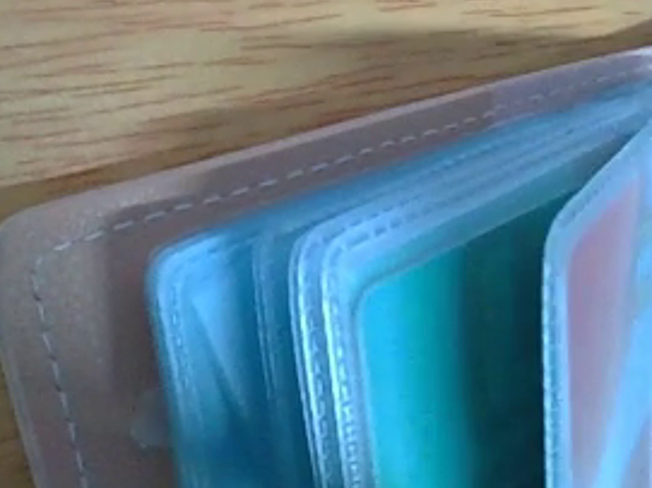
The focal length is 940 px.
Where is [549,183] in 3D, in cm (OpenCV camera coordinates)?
(2.3, -0.6, 9.8)

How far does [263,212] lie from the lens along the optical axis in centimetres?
8.6

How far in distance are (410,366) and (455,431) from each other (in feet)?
0.037

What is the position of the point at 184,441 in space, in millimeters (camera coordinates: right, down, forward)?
(-13, 18, 84)

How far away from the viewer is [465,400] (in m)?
0.096

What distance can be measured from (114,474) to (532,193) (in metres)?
0.050

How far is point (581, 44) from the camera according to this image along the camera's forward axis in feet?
0.386

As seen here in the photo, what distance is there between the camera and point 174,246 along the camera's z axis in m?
0.082

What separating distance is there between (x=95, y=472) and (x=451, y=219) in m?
0.041

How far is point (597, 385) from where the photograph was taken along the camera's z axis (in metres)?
0.105

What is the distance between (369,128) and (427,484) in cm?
3.7

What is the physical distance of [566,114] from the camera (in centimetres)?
10.6

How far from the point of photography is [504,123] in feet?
0.356

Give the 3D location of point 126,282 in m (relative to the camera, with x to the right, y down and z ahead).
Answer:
(-0.018, 0.003, 0.083)

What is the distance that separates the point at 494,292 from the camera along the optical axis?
9.6cm

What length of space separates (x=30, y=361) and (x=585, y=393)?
0.059 meters

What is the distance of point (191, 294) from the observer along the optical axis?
0.081m
